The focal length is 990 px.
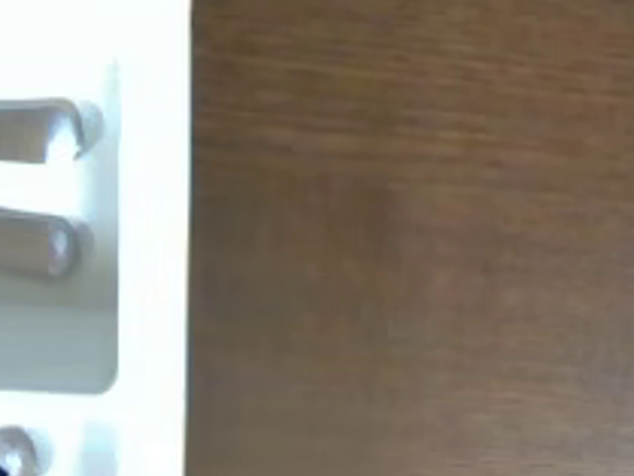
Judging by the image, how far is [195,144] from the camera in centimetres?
31.6

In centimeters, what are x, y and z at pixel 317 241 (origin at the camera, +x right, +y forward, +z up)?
(0.2, 31.5, -0.1)

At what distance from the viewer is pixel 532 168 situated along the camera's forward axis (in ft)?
0.983

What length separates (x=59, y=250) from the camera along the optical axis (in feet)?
1.053

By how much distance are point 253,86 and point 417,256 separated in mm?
73

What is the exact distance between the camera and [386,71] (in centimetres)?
30.3

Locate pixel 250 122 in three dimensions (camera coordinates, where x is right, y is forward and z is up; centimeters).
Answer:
(-1.9, 31.2, 3.6)

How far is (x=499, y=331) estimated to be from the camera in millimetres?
309

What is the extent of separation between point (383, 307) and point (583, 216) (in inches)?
2.73

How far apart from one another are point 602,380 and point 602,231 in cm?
4.8

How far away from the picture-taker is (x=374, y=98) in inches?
12.00

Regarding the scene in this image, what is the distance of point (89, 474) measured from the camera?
0.333 meters

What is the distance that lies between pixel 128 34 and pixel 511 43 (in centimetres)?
11.2

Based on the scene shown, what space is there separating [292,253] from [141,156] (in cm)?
6.7

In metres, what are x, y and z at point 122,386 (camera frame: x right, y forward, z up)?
(-0.050, 0.279, -0.039)

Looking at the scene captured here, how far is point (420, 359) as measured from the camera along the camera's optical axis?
1.034 feet

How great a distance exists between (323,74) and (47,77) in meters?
0.084

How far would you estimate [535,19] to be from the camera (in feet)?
0.960
